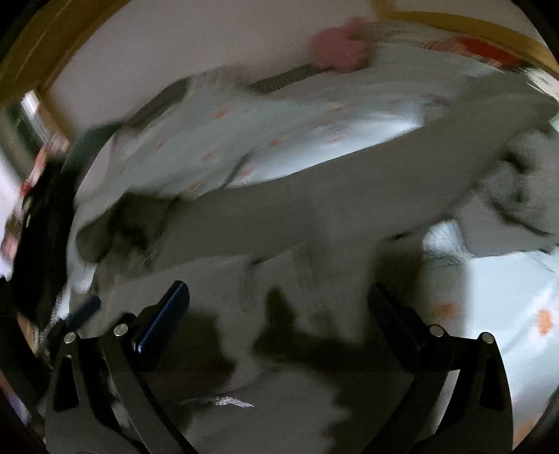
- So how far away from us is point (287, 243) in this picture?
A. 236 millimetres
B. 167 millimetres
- A. 236 millimetres
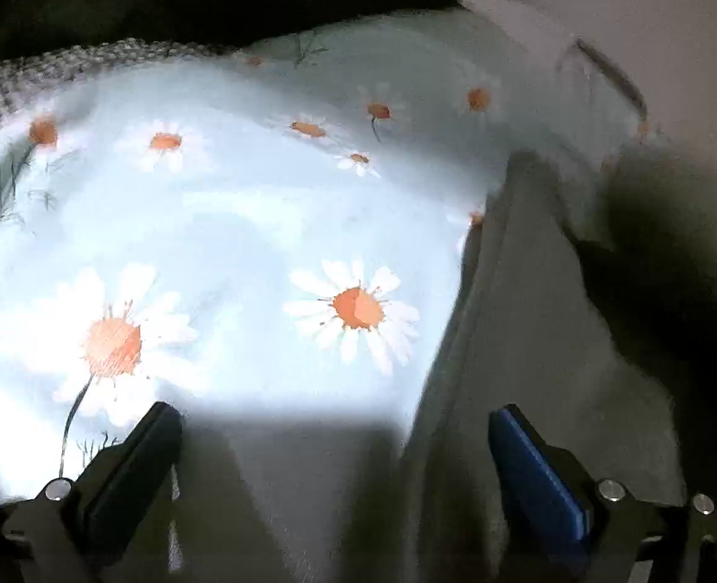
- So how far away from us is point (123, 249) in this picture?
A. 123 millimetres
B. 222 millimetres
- A. 123 millimetres
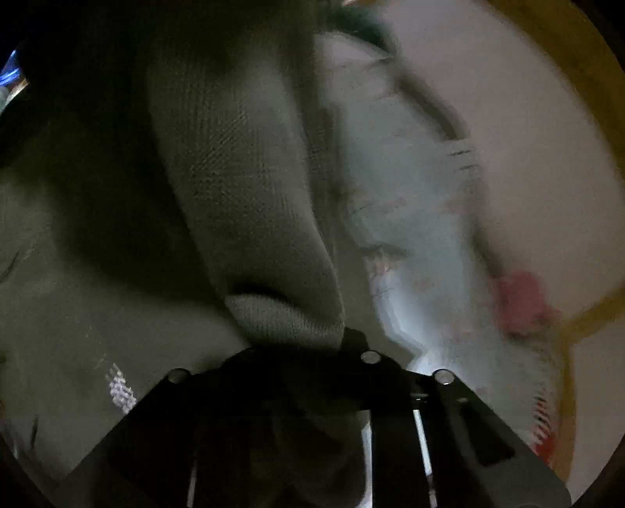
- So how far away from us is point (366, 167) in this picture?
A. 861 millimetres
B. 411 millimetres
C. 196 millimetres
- B. 411 millimetres
